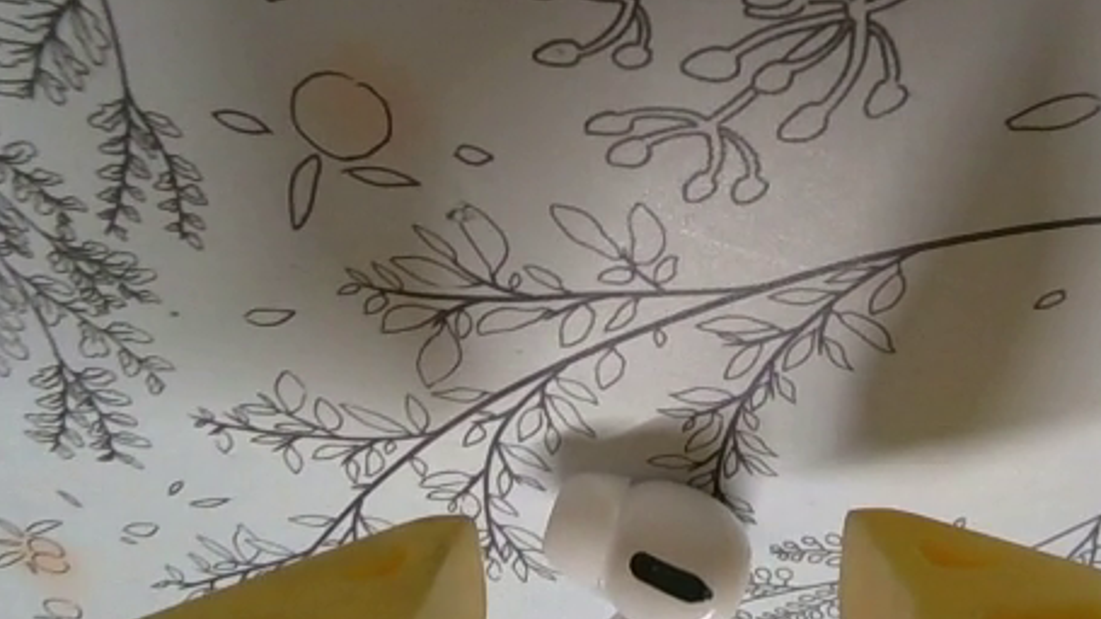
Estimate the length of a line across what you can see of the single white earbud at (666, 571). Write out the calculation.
Real span ≈ 2.2 cm
Opposite edges: (546, 557), (746, 581)
Span in pixels = √((746 − 546)² + (581 − 557)²) = 201 px
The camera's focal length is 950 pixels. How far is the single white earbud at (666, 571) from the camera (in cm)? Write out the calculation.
Distance = focal length × real span ÷ span in pixels = 950 × 2.2 ÷ 201 = 10.4 cm
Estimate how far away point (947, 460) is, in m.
0.099
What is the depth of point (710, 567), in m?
0.094
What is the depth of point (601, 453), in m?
0.105
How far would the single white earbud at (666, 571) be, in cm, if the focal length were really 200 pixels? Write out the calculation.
Distance = focal length × real span ÷ span in pixels = 200 × 2.2 ÷ 201 = 2.2 cm
